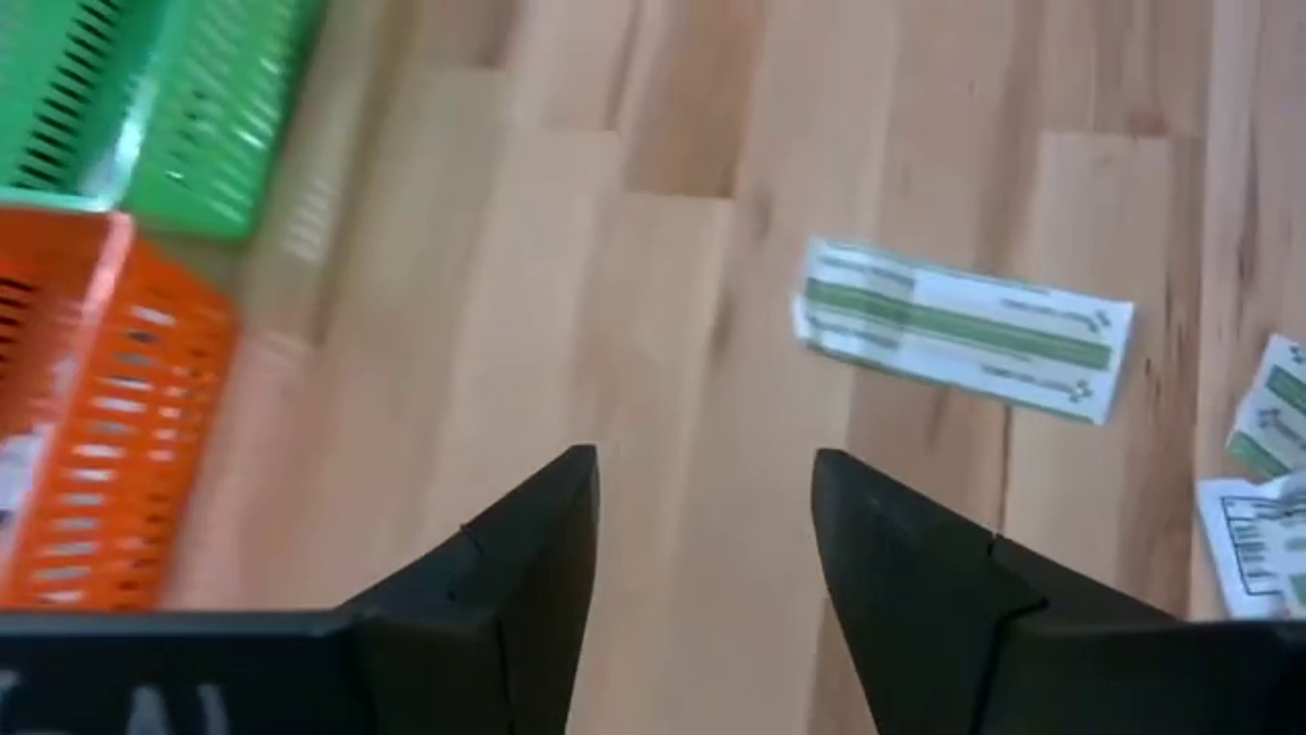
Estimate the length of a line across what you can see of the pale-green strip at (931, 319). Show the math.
Real span ≈ 8.4 cm
Endpoints: (804, 290), (1108, 360)
Span in pixels = √((1108 − 804)² + (360 − 290)²) = 312 px
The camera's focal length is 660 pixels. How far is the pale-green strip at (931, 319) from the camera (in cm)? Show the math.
Depth = focal length × real span ÷ span in pixels = 660 × 8.4 ÷ 312 = 17.8 cm
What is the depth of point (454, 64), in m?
0.244
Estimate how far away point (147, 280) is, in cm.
19.6
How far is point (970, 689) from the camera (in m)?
0.065
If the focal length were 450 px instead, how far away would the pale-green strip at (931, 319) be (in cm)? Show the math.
Depth = focal length × real span ÷ span in pixels = 450 × 8.4 ÷ 312 = 12.1 cm
